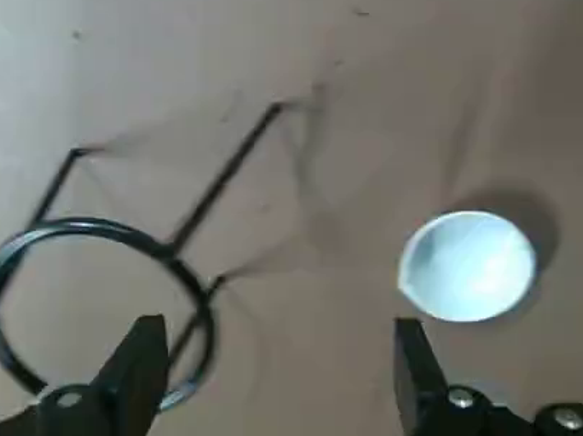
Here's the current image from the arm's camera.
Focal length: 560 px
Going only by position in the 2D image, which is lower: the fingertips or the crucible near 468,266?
the fingertips
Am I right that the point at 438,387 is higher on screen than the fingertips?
no
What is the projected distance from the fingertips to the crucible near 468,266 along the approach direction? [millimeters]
approx. 144 mm
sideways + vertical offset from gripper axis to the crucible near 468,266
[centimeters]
9.2 cm to the right, 3.0 cm down
